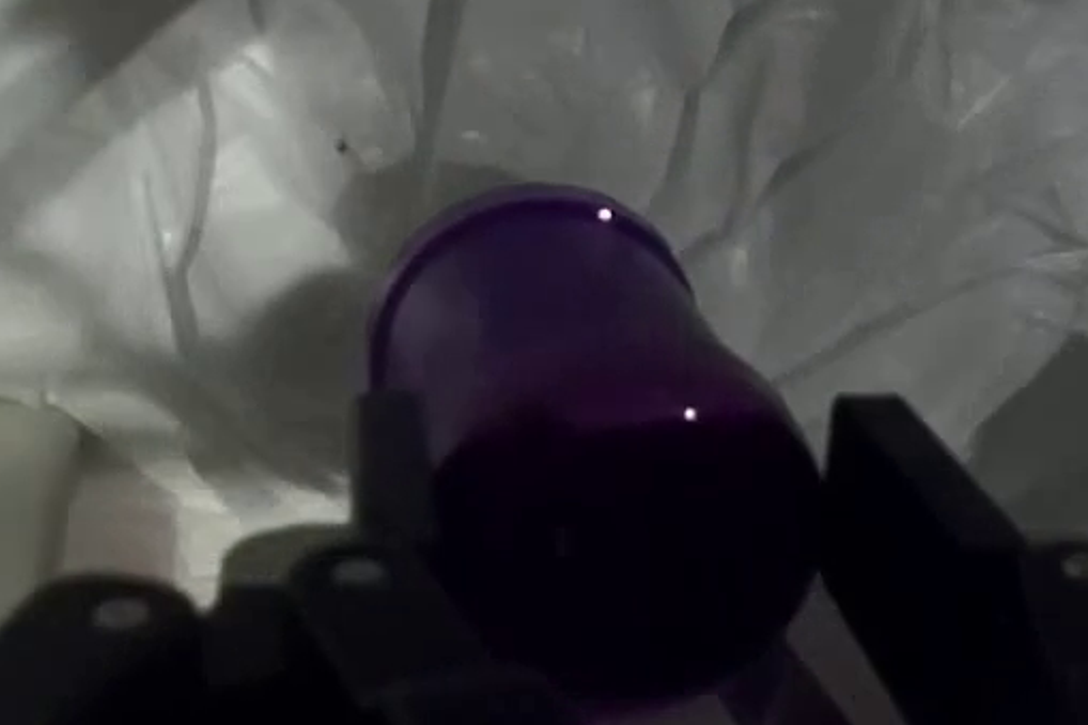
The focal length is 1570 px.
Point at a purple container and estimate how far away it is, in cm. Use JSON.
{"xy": [623, 463], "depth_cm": 15.4}
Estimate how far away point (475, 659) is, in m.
0.11
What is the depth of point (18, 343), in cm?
24.0
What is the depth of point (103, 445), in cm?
24.8
